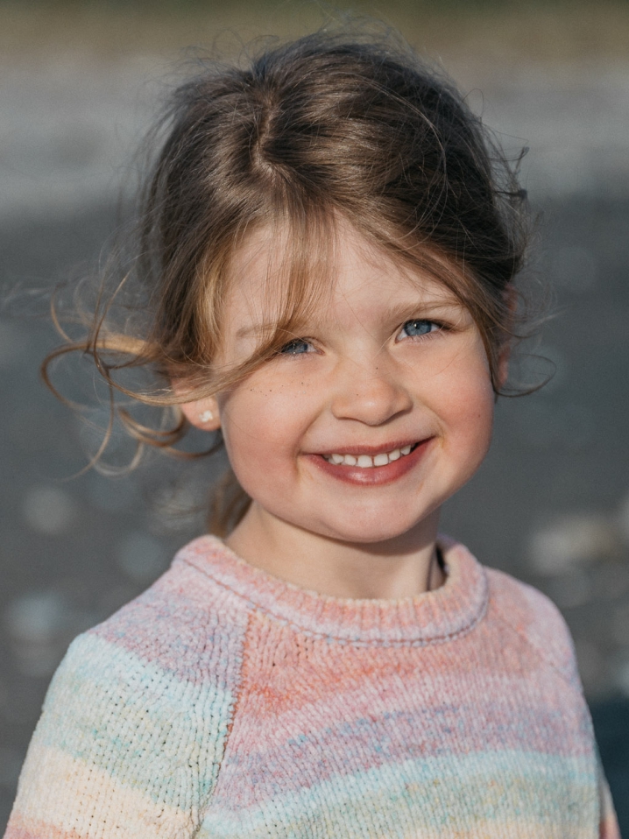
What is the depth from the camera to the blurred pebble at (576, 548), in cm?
303.9
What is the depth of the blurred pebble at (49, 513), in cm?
327.3
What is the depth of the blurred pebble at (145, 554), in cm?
305.7
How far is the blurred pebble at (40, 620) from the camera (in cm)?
285.5
